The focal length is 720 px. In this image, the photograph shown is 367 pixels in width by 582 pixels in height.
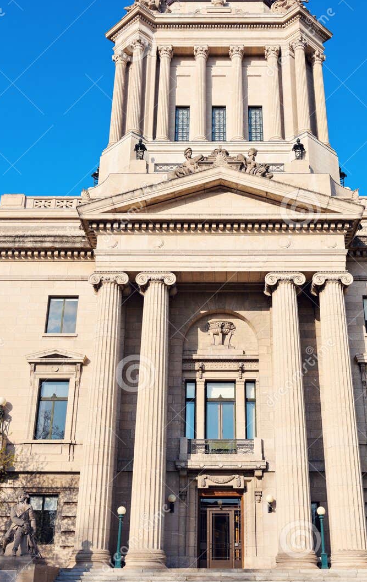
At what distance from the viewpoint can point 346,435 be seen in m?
30.0

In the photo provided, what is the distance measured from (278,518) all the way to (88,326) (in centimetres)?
1304

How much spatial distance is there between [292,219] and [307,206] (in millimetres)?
913

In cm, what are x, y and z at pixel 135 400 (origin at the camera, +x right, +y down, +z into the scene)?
(-226, 512, 3362)

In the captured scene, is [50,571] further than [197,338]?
No

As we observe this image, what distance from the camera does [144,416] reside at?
1198 inches

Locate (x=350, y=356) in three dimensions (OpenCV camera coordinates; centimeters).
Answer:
(772, 303, 3293)

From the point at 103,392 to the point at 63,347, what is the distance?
16.9 feet

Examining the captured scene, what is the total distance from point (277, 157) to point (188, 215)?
40.9 feet

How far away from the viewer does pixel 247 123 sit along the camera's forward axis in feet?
153

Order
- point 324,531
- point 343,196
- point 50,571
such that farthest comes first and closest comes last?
point 343,196 > point 324,531 > point 50,571

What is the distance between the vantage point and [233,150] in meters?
44.2

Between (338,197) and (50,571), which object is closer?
(50,571)

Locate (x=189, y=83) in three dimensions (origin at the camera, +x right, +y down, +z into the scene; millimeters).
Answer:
(383, -13913, 48527)

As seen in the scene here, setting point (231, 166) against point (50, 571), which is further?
point (231, 166)

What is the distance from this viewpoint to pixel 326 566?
28598 millimetres

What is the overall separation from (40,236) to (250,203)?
35.9ft

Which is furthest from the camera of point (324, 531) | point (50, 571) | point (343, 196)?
point (343, 196)

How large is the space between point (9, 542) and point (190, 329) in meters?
14.7

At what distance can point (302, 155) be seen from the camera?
40.1 m

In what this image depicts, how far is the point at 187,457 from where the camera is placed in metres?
32.7

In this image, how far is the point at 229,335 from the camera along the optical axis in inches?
1401

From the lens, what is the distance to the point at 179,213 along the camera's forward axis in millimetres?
33840
